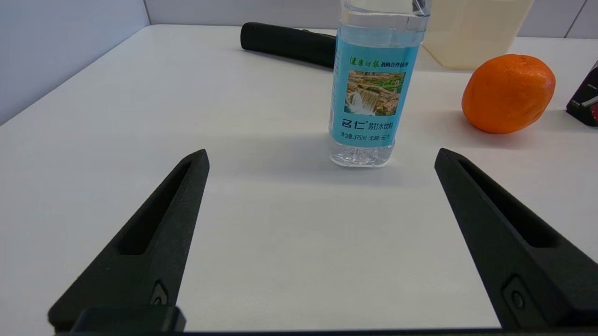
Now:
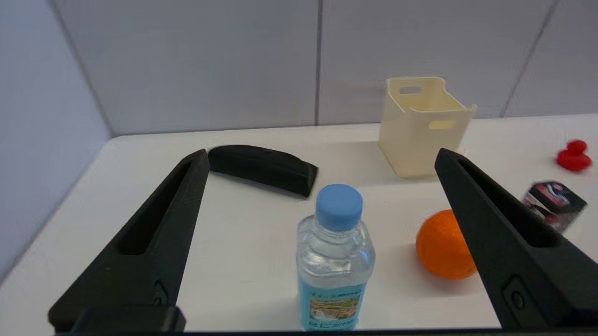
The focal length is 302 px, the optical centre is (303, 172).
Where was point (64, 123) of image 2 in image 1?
out of view
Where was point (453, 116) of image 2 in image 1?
out of view
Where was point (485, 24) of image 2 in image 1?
out of view
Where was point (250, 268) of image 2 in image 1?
[280, 111]
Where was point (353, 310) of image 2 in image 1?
[394, 102]
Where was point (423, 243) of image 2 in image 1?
[472, 89]
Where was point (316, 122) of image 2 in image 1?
hidden
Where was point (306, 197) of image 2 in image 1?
hidden
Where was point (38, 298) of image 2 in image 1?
[70, 112]
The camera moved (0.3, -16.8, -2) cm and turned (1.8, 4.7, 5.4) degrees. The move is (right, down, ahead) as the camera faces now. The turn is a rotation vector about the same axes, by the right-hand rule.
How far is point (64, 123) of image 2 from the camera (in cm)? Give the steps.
Match in image 1: out of view, so can't triangulate
Estimated depth ≈ 45.8 cm
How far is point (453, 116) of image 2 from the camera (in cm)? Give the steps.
Match in image 1: out of view, so can't triangulate
Estimated depth ≈ 41.5 cm
